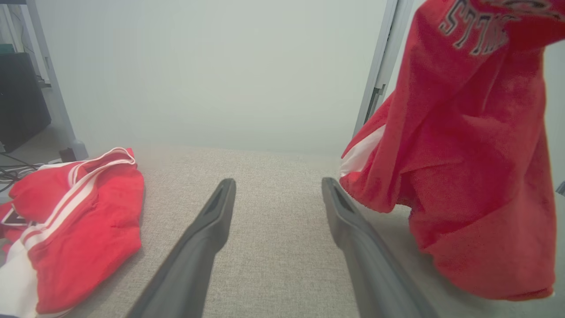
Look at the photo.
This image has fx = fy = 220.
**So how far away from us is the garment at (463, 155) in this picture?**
That's 16.5 centimeters.

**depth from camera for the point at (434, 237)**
Maybe 20.7 centimeters.

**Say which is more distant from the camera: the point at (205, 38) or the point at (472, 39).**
Probably the point at (205, 38).

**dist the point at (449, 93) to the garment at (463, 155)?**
That's roughly 5.3 centimeters.

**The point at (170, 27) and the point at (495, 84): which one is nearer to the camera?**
The point at (495, 84).

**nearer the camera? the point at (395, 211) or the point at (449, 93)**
Closer: the point at (449, 93)

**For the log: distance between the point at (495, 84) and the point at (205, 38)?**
Straight line: 63.5 centimeters.

